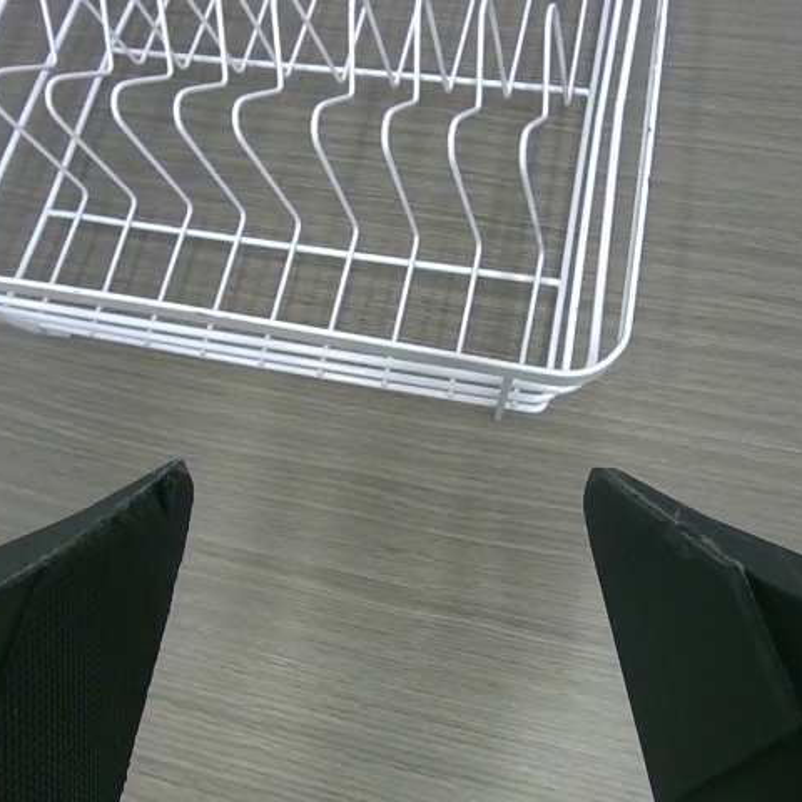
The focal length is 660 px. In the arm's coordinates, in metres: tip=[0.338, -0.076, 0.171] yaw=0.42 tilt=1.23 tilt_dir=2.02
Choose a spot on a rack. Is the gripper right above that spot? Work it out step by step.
Rack: at (371, 192)
Where the gripper would land: (425, 561)
Gap right in the picture ≈ -0.026 m
Gap up in the picture ≈ 0.191 m
Picture right, in the arm's axes = (cos(yaw), sin(yaw)) = (cos(0.42), sin(0.42)) = (0.913, 0.408)
Picture up, in the arm's axes = (-sin(yaw), cos(yaw)) = (-0.408, 0.913)
Move = gap right × picture right + gap up × picture up = -0.026 × (0.913, 0.408) + 0.191 × (-0.408, 0.913) = (-0.102, 0.164) m
New position = tip + move = (0.338, -0.076) + (-0.102, 0.164) = (0.236, 0.088) m
Distance to move = √((-0.102)² + 0.164²) = 0.193 m
Lined up (within 0.02 m)? 0.193 ≥ 0.02, so no
